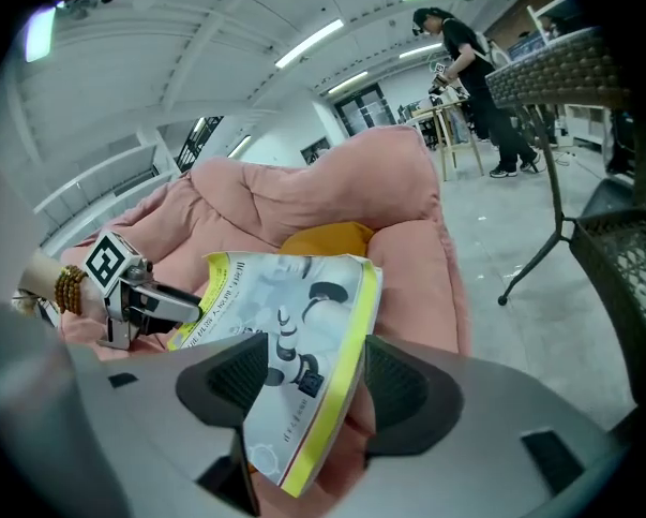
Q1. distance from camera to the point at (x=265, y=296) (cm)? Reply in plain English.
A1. The depth is 17.5 centimeters.

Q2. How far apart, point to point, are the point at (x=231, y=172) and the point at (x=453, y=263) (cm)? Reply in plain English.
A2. The distance is about 57.1 centimeters.

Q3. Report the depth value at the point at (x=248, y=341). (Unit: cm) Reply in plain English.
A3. The point at (x=248, y=341) sits about 7.7 centimeters away.

